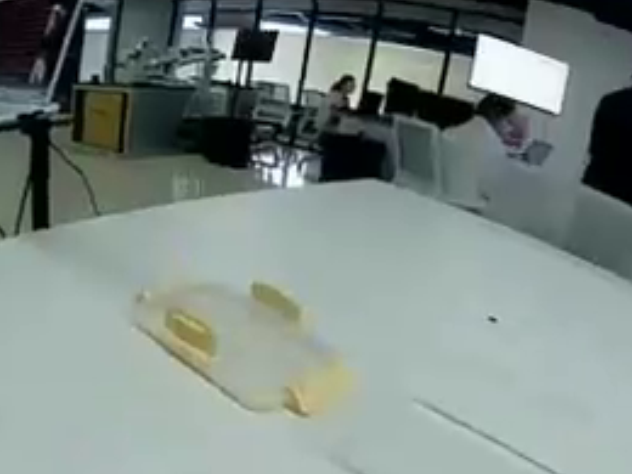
[request] What is the depth value of point (105, 13) (m)?
[reply] 5.79 m from the camera.
[request] Depth difference? point (557, 32) vs. point (621, 412). (in m)
[reply] Point (557, 32) is farther by 4.12 m.
[request] Which is closer to where the photo was taken from, point (553, 105) or point (295, 392)?
[reply] Closer: point (295, 392)
[request] Can you tell how far point (147, 399) is from the camera (m)?
[reply] Around 0.32 m.
[request] Where along the depth axis is point (572, 125), counting from the camera (m)?
[reply] I'd estimate 4.45 m.
